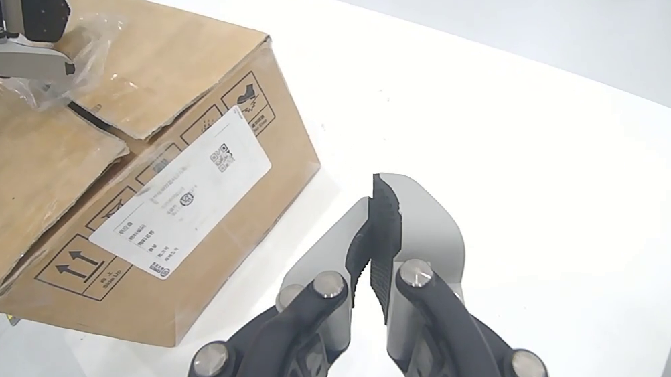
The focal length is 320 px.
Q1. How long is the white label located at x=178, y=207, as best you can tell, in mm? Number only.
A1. 128

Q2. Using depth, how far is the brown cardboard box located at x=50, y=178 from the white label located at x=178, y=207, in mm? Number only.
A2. 76

